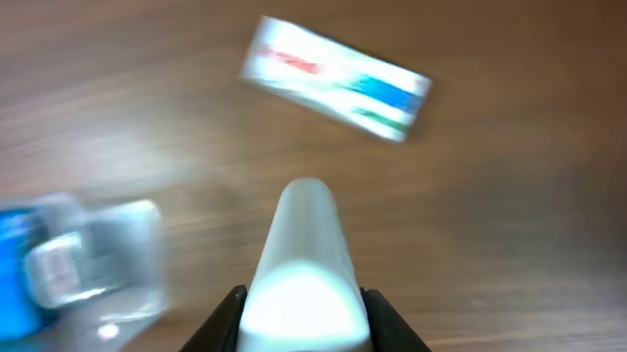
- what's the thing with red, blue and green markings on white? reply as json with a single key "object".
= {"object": "small white box or packet"}
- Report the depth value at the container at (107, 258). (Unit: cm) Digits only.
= 32
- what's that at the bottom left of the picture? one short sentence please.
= it looks like a clear plastic container with something blue by it.
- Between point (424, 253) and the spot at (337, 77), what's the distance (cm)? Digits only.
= 15
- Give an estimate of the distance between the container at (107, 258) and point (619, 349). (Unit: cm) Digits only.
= 43
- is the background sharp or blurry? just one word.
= blurry
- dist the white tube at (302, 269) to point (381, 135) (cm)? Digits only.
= 22
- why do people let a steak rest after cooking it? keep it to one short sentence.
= resting helps the meat hold on to its juices when you cut it.
